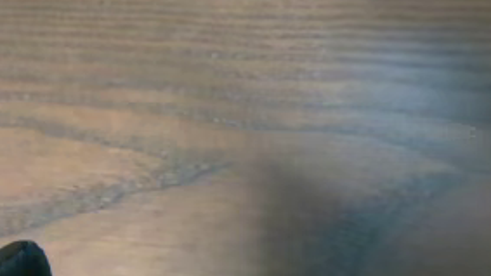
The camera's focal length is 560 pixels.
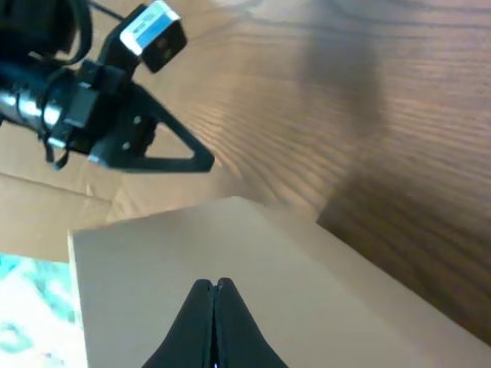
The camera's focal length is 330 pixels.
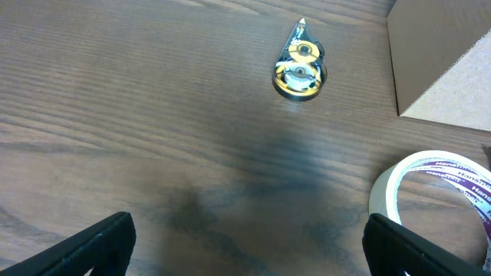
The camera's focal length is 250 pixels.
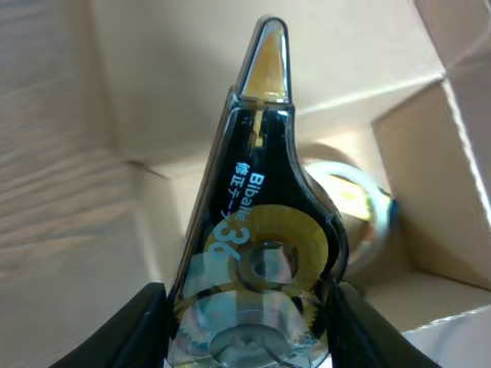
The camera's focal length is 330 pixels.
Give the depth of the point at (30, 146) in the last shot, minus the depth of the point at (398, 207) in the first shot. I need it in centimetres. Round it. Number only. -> 9
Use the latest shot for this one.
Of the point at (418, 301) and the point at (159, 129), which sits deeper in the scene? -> point at (418, 301)
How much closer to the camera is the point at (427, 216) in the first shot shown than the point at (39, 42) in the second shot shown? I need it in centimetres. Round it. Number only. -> 6
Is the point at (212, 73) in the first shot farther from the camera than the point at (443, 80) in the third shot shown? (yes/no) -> Yes.
